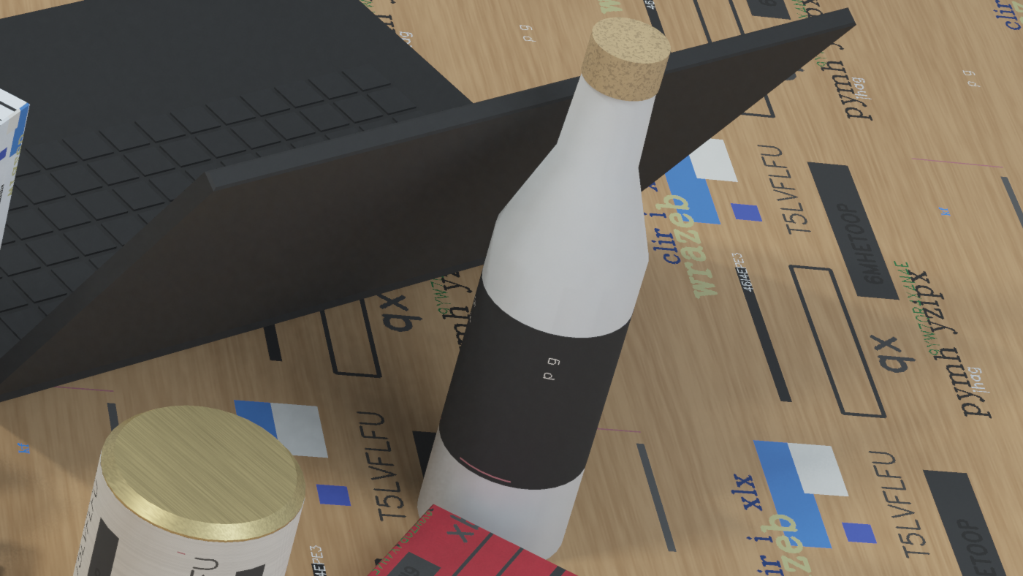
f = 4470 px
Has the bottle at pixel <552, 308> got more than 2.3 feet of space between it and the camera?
Yes

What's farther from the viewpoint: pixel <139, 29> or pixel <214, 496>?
Pixel <139, 29>

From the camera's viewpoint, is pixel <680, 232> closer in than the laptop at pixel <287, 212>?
No

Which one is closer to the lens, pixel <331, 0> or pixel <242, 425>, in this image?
Pixel <242, 425>

